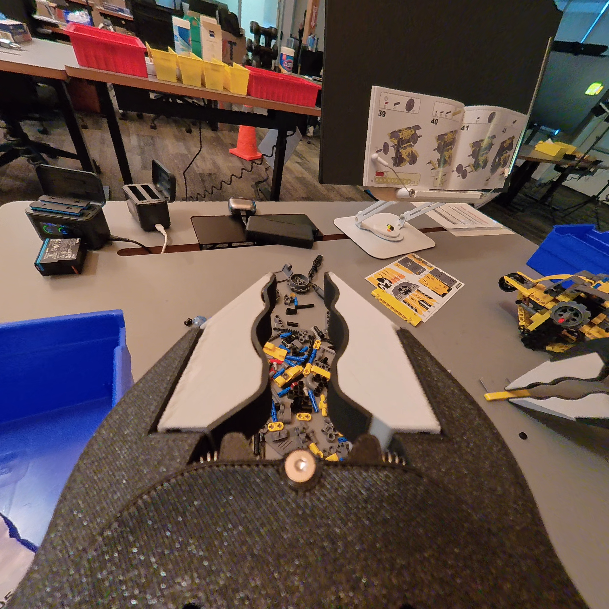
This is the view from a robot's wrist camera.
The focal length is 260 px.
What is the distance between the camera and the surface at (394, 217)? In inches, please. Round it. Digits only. 27
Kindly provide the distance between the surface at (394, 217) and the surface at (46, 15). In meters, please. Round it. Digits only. 3.84
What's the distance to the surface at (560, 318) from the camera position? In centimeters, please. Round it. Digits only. 35
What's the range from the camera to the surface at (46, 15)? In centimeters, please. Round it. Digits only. 230
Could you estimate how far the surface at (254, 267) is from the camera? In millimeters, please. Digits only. 427
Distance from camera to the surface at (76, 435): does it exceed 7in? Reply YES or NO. YES
